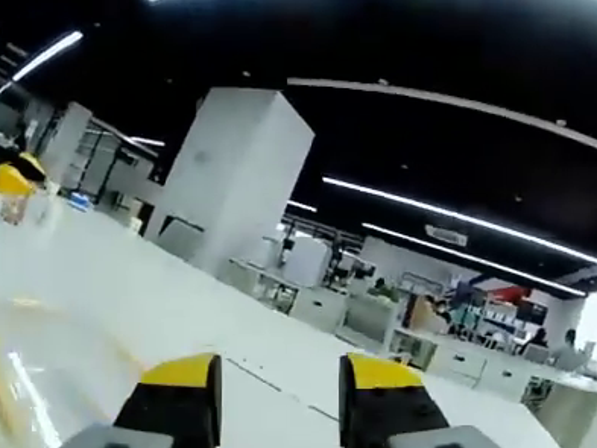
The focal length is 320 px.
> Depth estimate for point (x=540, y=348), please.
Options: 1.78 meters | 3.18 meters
3.18 meters
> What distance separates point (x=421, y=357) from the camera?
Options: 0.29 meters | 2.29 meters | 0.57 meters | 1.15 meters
2.29 meters
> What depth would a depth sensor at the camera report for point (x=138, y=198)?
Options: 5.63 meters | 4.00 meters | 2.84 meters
4.00 meters
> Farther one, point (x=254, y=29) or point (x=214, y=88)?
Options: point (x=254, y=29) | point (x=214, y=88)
point (x=214, y=88)
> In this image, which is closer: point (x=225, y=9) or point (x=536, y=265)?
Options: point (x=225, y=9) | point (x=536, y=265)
point (x=225, y=9)
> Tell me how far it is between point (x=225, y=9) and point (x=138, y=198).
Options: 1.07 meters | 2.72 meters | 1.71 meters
2.72 meters
